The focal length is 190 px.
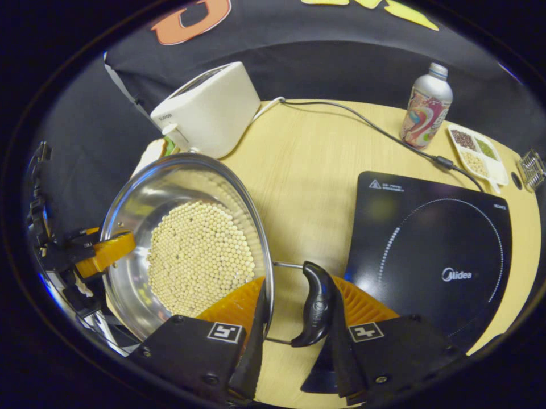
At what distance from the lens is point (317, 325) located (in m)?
0.094

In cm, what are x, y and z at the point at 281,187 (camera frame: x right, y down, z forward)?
(1.3, -3.1, 29.3)

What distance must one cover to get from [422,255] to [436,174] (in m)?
0.188

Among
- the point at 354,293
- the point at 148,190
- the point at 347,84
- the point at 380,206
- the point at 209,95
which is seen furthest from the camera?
the point at 347,84

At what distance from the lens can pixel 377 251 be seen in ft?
0.534

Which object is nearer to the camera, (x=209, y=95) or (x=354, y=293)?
(x=354, y=293)

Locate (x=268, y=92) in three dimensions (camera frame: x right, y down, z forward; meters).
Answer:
(-0.027, -0.383, 0.464)

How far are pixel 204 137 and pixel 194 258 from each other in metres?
0.228

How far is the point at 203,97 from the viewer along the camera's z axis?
233mm

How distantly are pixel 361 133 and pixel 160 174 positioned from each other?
0.345 meters

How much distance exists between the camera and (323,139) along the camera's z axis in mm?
319

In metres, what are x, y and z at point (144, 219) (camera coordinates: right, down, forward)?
(-0.192, 0.023, 0.225)

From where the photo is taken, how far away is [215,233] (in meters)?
0.217

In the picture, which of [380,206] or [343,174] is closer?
[380,206]

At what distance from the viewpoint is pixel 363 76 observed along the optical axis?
324mm

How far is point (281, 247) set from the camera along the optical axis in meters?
0.246

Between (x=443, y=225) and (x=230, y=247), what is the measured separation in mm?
254

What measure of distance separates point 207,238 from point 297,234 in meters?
0.120

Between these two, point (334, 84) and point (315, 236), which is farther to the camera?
point (334, 84)

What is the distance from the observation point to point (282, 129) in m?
0.363

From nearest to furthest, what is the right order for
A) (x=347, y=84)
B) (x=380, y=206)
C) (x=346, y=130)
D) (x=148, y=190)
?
1. (x=380, y=206)
2. (x=148, y=190)
3. (x=346, y=130)
4. (x=347, y=84)

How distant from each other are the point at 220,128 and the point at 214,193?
165mm

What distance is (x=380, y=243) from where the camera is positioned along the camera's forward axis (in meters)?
0.165
